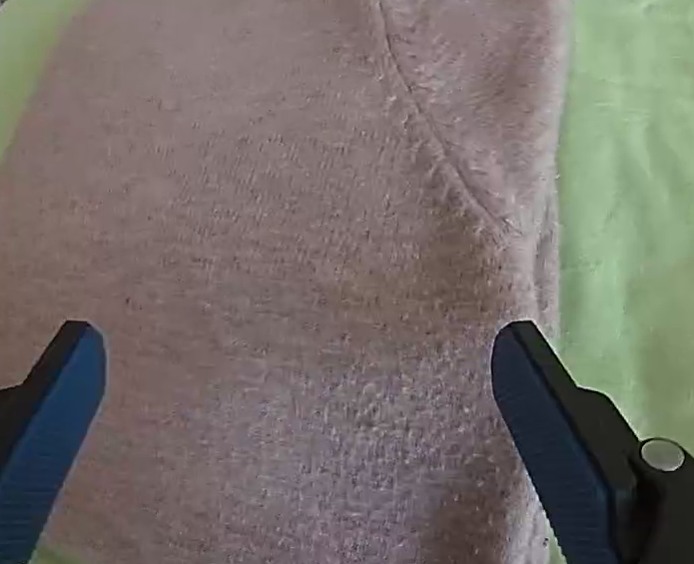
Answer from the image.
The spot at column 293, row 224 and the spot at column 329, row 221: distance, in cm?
1.1 cm.
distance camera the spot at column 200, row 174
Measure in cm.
19.0 cm.
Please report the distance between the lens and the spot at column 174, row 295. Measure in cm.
17.8 cm.
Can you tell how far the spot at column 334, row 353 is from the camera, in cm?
15.9 cm.
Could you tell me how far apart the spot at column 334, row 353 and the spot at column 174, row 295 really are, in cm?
5.3 cm.
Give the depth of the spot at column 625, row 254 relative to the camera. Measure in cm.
19.0 cm.
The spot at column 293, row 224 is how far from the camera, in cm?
17.5 cm.
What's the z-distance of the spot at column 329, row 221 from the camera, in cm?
17.2 cm.
